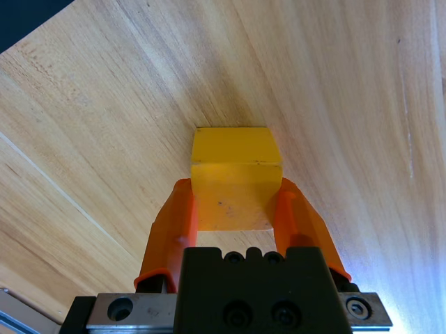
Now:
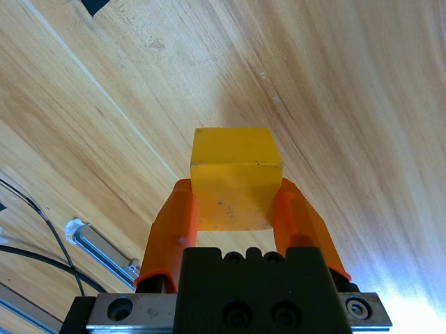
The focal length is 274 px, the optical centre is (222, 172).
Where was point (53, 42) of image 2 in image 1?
out of view
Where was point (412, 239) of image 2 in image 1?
hidden
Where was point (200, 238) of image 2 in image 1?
hidden
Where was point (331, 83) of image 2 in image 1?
[289, 150]
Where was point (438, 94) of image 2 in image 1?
[397, 165]
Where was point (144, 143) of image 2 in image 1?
[72, 205]
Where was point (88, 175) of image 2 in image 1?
[2, 238]
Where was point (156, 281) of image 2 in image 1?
on the gripper
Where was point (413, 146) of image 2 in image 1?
[371, 212]
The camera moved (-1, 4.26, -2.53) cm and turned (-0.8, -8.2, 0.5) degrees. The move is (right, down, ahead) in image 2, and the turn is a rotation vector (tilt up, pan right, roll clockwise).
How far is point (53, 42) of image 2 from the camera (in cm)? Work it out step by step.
In image 1: out of view, so can't triangulate
Estimated depth: about 17.8 cm
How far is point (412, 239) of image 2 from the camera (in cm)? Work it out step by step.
In image 1: hidden, so can't triangulate
Estimated depth: about 24.0 cm
